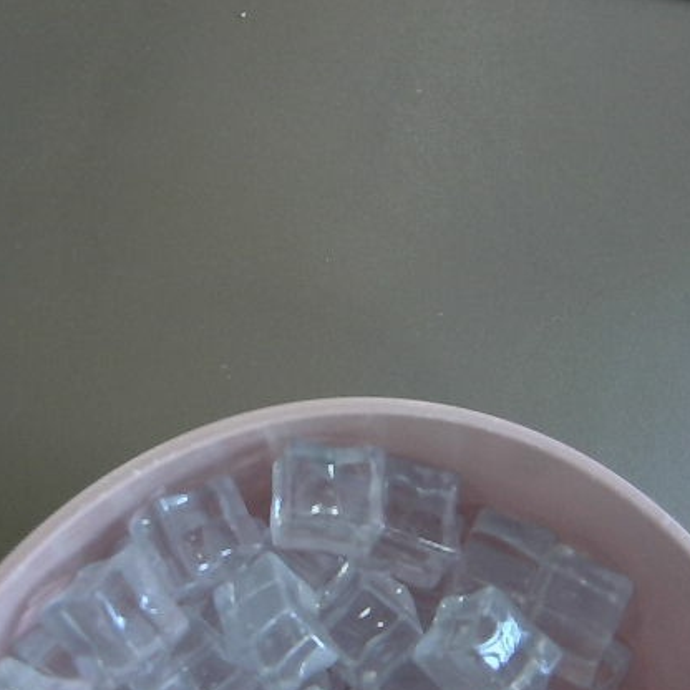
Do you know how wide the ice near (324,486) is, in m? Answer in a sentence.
From the image, the width of the ice near (324,486) is estimated at 0.026 m.

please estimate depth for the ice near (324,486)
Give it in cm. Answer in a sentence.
The camera sees the ice near (324,486) at a depth of 18.3 cm.

